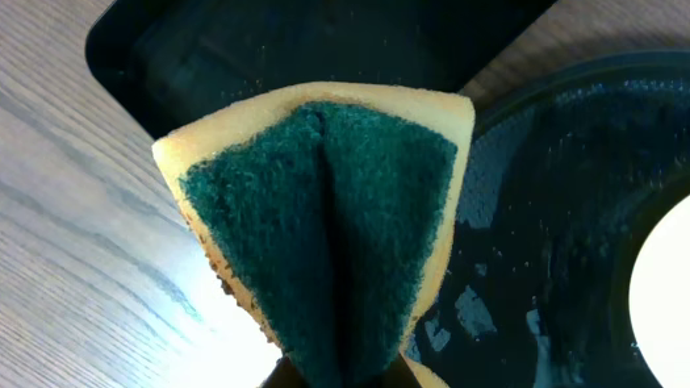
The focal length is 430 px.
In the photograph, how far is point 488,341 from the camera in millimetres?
314

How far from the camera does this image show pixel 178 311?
326mm

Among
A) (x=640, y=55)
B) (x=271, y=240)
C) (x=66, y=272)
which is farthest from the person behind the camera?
(x=66, y=272)

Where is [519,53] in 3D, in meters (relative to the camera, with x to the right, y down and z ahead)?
(0.120, -0.097, 0.296)

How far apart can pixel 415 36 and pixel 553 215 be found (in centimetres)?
15.8

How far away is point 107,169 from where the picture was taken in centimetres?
31.7

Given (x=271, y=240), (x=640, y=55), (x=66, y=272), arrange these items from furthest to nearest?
1. (x=66, y=272)
2. (x=640, y=55)
3. (x=271, y=240)

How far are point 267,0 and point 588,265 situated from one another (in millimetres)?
294

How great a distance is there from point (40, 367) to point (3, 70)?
23.4 centimetres

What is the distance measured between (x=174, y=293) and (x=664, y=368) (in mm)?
366

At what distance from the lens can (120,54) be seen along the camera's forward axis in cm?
29.1

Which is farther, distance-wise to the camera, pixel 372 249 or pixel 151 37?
pixel 151 37

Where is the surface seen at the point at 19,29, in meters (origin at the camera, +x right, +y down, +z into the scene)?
(-0.240, -0.121, 0.310)

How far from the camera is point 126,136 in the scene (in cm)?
31.4

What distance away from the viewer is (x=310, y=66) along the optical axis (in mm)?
301

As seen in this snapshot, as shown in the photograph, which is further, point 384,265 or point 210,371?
point 210,371

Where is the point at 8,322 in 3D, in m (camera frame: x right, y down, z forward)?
(-0.271, 0.104, 0.335)

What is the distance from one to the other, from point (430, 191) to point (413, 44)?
25.6cm

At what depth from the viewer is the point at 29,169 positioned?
32.0 centimetres

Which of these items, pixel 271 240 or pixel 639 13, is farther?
pixel 639 13

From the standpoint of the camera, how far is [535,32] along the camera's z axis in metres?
0.294

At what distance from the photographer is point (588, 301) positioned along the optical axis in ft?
1.006
